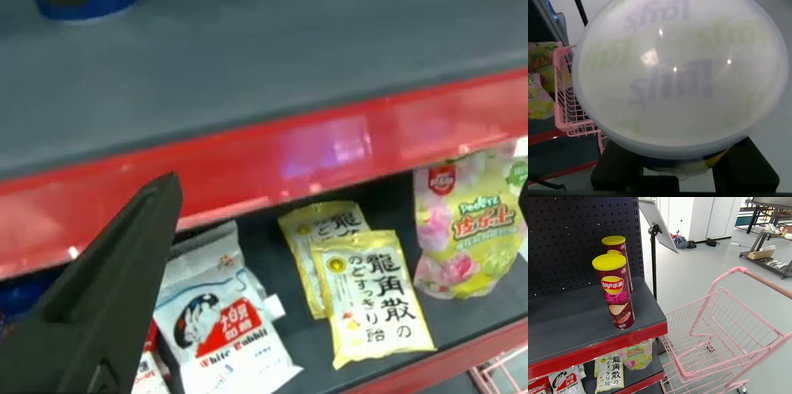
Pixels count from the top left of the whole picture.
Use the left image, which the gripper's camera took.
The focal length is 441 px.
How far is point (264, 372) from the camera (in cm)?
51.9
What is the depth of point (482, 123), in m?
0.24
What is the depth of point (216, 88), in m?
0.23
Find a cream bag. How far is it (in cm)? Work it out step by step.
Position in the image: (379, 299)
Endpoints: (326, 304), (411, 286)
Apparent size = √((411 - 326)² + (304 - 286)²) = 87 px
Physical size ≈ 12.0 cm
Depth = focal length × physical size / apparent size = 441 × 12.0 / 87 = 60.8 cm
